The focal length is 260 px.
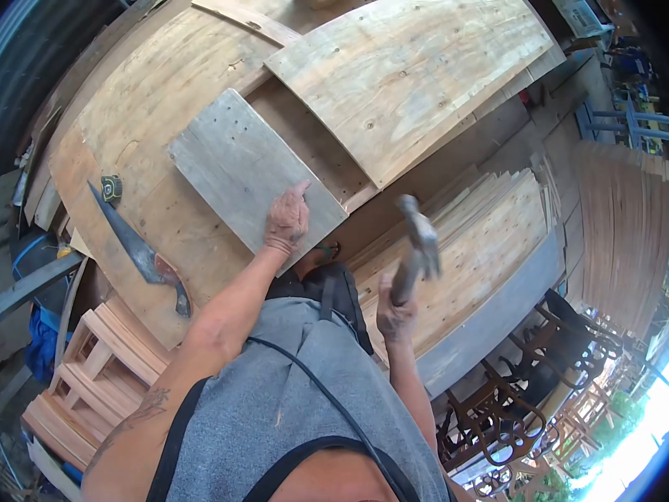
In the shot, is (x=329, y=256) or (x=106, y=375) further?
(x=329, y=256)

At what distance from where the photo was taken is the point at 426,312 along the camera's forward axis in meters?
1.097

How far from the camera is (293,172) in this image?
50.9cm

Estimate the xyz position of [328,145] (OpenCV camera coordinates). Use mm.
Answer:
(-13, -252, 579)

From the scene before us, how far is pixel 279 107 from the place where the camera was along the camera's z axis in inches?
21.12

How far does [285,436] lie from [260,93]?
0.649 m

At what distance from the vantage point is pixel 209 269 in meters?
0.587

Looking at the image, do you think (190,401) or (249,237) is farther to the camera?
(249,237)

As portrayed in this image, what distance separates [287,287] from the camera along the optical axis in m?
0.622

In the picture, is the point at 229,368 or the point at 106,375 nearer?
the point at 229,368

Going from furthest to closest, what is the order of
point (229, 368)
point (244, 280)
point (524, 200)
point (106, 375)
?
point (524, 200) > point (106, 375) > point (244, 280) > point (229, 368)

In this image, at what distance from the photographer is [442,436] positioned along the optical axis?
6.116 feet

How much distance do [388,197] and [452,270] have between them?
55.0 centimetres

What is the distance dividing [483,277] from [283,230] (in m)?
1.068

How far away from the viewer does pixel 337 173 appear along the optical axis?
1.949 feet

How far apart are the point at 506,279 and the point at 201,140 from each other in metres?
1.457

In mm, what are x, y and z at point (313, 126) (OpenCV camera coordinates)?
(-46, -300, 566)

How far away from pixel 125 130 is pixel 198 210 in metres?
0.331

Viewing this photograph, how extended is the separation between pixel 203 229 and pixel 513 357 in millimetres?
2687

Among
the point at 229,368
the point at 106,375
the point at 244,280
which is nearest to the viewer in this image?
the point at 229,368

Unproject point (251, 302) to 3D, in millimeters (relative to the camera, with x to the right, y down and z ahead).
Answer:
(-131, 81, 387)

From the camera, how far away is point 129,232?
523mm

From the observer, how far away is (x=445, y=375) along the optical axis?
1.224 metres
